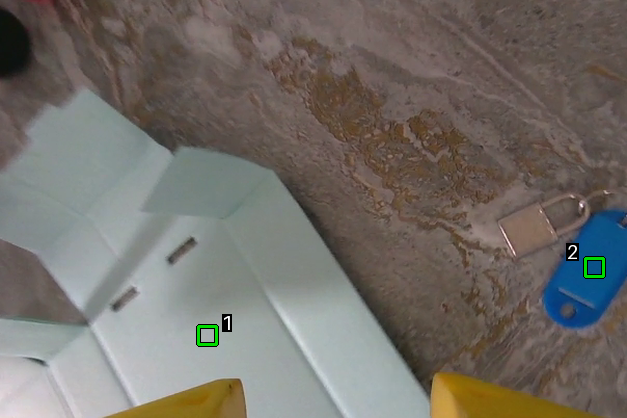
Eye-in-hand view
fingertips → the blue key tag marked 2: 12 centimetres
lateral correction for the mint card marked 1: Left
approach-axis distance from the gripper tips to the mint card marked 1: 10 centimetres
